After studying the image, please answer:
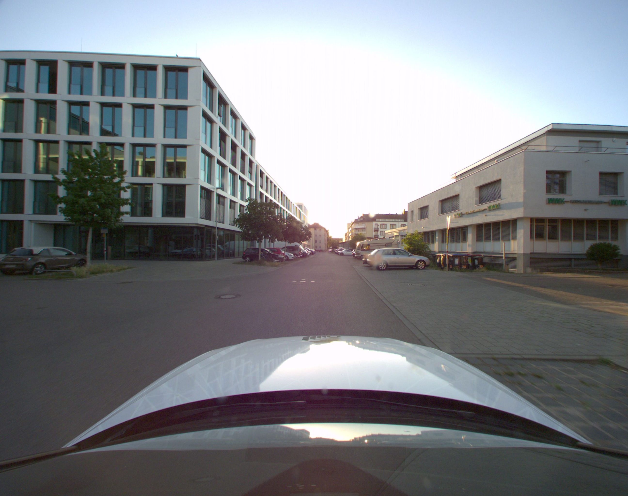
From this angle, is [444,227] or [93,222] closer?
[93,222]

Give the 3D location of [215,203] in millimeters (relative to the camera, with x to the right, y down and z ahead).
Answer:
(-10238, -4225, 23291)

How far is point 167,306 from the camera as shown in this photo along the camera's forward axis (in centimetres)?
621

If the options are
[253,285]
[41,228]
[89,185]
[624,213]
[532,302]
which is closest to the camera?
[532,302]

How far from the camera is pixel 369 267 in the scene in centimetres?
1685

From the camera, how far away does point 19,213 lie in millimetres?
20046

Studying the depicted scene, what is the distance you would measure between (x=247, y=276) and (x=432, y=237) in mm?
26731

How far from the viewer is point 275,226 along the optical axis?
21.0m

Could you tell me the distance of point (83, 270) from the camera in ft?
41.7

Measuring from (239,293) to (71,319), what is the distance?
3898 millimetres

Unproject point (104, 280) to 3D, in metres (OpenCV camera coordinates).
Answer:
(-10.44, 1.65, 11.47)

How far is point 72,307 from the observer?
615 cm

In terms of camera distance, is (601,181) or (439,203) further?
(439,203)

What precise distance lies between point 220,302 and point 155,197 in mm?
18721

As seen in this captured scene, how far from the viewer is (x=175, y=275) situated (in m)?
13.1

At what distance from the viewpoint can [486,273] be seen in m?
13.1

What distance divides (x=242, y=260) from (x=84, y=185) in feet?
43.1

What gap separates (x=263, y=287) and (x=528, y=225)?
779 inches

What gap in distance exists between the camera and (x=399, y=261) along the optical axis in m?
15.2

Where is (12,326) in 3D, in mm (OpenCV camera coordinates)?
(-6101, 1575, 4694)

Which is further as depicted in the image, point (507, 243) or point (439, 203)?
point (439, 203)

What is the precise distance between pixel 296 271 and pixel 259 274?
2.43 m

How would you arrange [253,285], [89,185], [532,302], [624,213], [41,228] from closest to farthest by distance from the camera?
1. [532,302]
2. [253,285]
3. [89,185]
4. [624,213]
5. [41,228]
